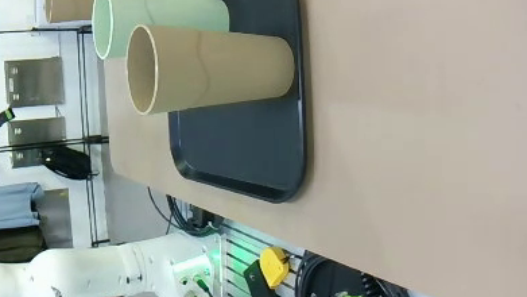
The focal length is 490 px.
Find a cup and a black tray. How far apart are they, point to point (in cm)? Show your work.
Cup: pixel (182, 69), depth ≈ 42.8 cm
Black tray: pixel (245, 147), depth ≈ 60.1 cm
Difference across the image ≈ 9.7 cm
Depth difference = 60.1 - 42.8 = 17.3 cm
Straight-line distance = √(difference across the image² + depth difference²) = √(9.7² + 17.3²) = 19.8 cm
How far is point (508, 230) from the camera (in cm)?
29.2
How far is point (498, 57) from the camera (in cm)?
28.5
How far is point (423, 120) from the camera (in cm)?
35.5
